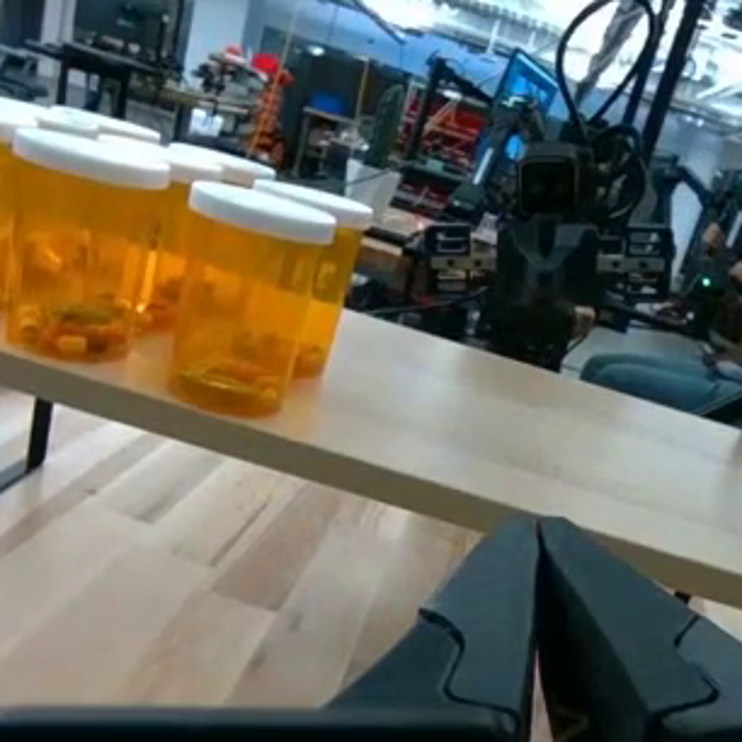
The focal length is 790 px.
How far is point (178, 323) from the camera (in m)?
0.261
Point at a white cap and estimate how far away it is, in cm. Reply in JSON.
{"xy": [241, 207], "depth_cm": 23.2}
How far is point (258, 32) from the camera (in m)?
4.363
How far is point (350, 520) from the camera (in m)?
0.510
